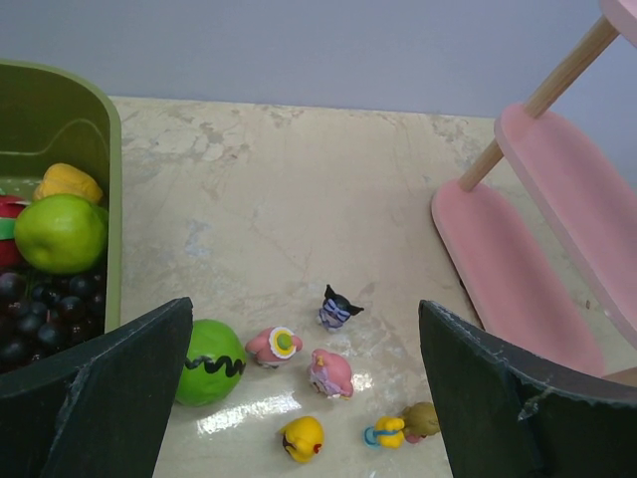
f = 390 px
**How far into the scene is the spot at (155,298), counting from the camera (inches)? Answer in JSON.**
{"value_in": 17.3}

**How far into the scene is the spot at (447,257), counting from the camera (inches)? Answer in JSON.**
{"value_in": 24.3}

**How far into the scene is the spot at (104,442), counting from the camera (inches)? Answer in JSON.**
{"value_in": 3.5}

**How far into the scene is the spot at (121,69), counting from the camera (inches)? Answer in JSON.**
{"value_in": 21.9}

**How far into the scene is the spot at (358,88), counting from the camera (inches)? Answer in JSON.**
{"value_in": 28.2}

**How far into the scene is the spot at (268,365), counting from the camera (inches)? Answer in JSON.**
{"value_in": 16.4}

